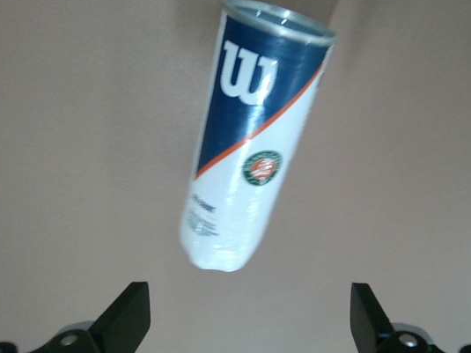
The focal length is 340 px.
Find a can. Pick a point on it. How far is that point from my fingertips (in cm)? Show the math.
Where the fingertips would meet: at (250, 302), depth ≈ 16.4 cm
Can: at (272, 53), depth ≈ 19.1 cm
Forward = object depth − fingertip depth = 19.1 − 16.4 = 2.7 cm
Right of the fingertips ≈ 1.1 cm
Down from the fingertips ≈ -13.0 cm
Total distance = √(forward² + right² + down²) = √(2.7² + 1.1² + (-13.0)²) = 13.3 cm
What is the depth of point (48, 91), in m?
0.270
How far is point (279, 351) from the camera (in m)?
0.492
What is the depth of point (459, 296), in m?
0.442
